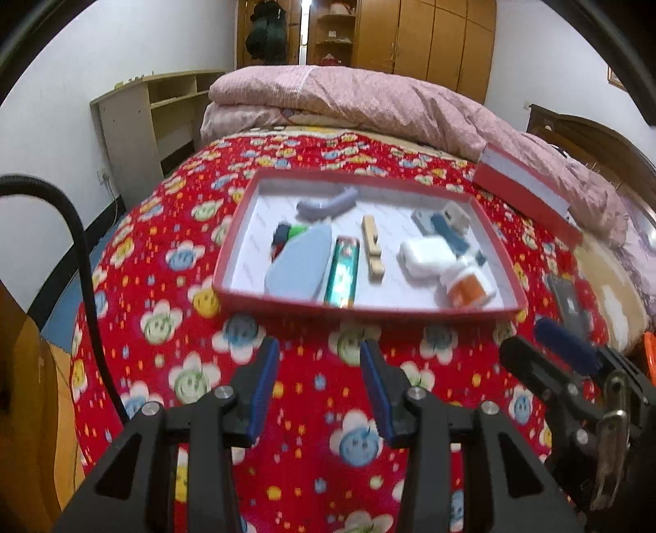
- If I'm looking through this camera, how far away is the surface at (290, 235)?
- Approximately 22.1 centimeters
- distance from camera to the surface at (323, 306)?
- Approximately 16.9 centimeters
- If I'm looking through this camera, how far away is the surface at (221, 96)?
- Approximately 60.2 centimeters
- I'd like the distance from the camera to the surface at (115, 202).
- Approximately 105.8 centimeters
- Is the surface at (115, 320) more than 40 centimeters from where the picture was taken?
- No
